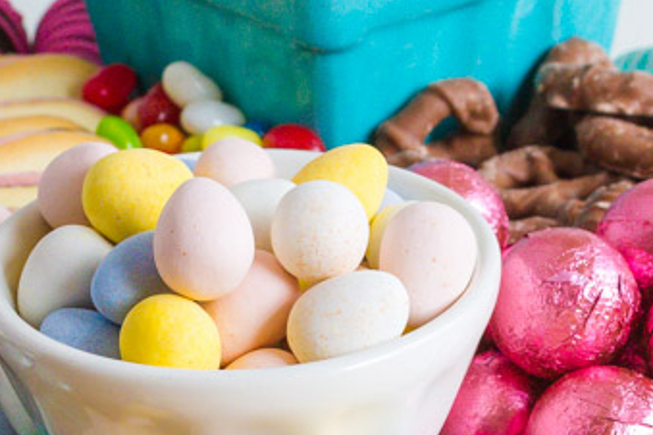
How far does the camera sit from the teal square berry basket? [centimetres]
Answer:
48.9 cm
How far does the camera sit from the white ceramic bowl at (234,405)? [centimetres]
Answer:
35.4 cm
